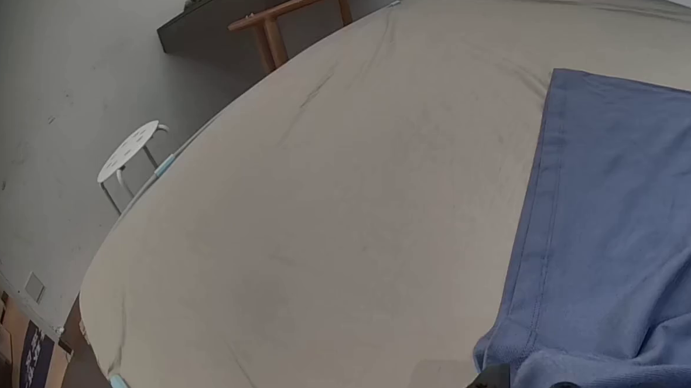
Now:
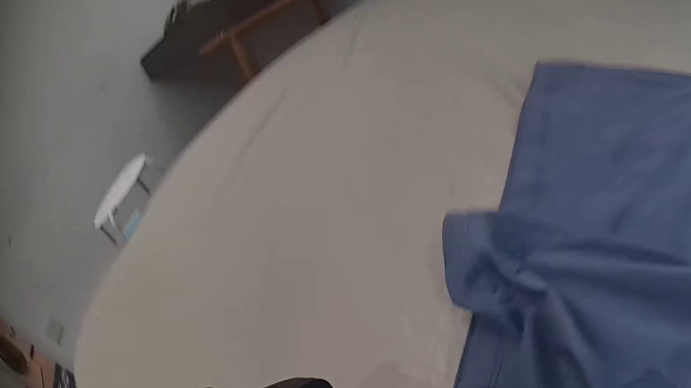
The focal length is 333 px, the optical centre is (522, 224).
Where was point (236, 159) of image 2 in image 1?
[294, 112]
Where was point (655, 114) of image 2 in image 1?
[639, 109]
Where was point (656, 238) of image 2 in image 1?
[638, 173]
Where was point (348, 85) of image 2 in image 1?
[398, 69]
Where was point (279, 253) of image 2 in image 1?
[359, 171]
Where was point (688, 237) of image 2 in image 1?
[659, 175]
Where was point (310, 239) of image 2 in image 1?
[388, 162]
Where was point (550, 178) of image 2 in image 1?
[568, 137]
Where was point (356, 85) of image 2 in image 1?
[406, 69]
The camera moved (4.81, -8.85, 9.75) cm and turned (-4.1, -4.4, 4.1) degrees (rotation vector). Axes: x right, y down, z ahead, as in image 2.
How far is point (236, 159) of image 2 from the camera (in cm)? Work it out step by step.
Match in image 1: (294, 112)
Lens distortion: too large to triangulate
Depth by eye ≈ 31.9 cm
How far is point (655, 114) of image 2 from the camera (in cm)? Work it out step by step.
Match in image 1: (639, 109)
Lens distortion: too large to triangulate
Depth by eye ≈ 27.7 cm
